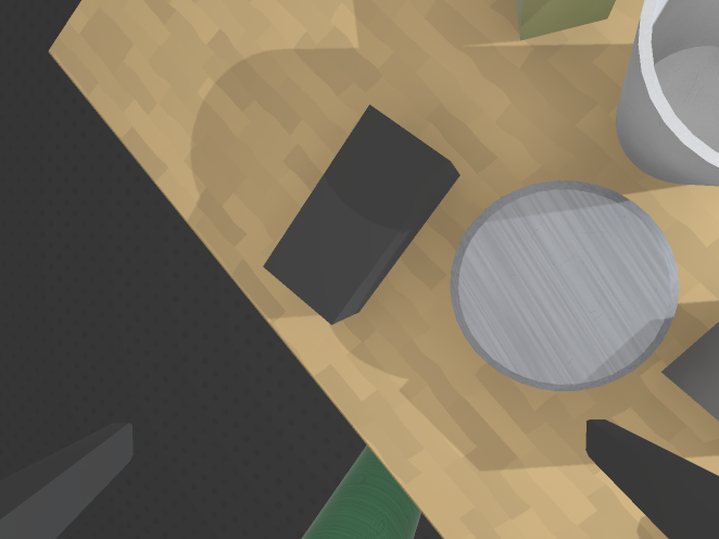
Question: Measure point x=152, y=71 to the cup at x=695, y=82, straight line.
Answer: Just about 28.1 cm.

Question: Give me the depth of the can at x=564, y=286.
Answer: I'd estimate 17.5 cm.

Question: Estimate the distance between the camera and the cup at x=695, y=82.
Answer: It's 18.3 cm away.

Question: Along the optical axis, what's the offset from the block at x=361, y=216 to point x=49, y=368?
Answer: Point x=49, y=368 is 114.9 cm farther back.

